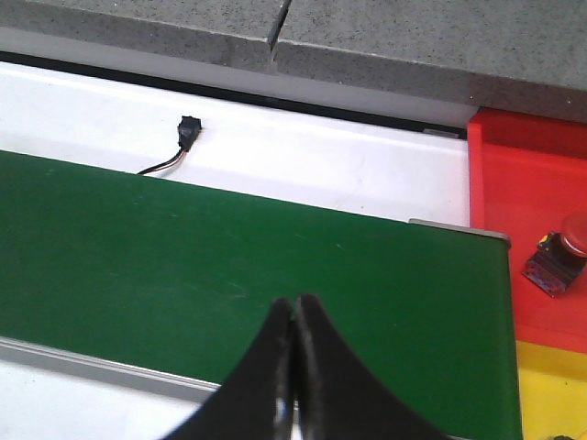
Which side of the image has the yellow tray near (x=553, y=373) in it, left or right?
Right.

If the gripper slid straight sideways into the red button near (x=573, y=231), which side of the red button near (x=573, y=231), as the camera sees it, would not take the hit, left or right?
Right.

Someone directly in front of the camera, looking back at it, wants to face the yellow tray near (x=553, y=373). Should they turn right or left?
Left.

